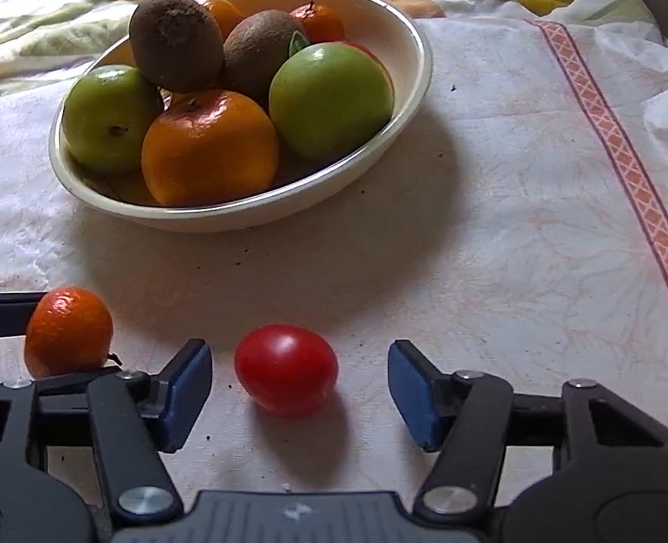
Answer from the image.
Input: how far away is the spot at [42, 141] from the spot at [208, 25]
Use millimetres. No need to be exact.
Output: The segment joining the spot at [208, 25] and the spot at [42, 141] has a length of 165 mm.
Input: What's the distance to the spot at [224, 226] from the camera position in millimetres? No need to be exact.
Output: The depth of the spot at [224, 226] is 197 mm.
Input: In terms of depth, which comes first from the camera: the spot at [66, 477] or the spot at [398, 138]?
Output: Of the two, the spot at [66, 477] and the spot at [398, 138], the one nearest the camera is the spot at [66, 477].
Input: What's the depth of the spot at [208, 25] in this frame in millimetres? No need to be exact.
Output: The spot at [208, 25] is at a depth of 191 mm.
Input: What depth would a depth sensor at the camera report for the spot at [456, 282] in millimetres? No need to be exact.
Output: The range from the camera to the spot at [456, 282] is 194 mm.
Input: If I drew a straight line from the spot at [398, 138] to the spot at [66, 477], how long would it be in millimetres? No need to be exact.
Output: The actual distance between the spot at [398, 138] and the spot at [66, 477] is close to 204 mm.
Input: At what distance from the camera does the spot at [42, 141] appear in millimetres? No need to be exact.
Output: The depth of the spot at [42, 141] is 285 mm.
